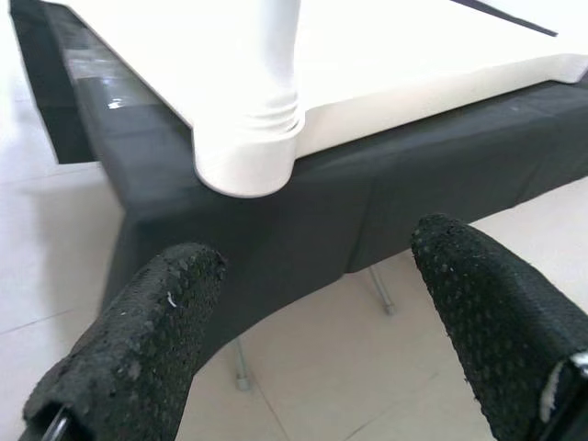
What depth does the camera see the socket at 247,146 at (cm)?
19.6 cm
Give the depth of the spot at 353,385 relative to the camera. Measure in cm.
83.7 cm
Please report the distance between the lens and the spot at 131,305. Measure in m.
0.066 m
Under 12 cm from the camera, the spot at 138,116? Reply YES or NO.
NO
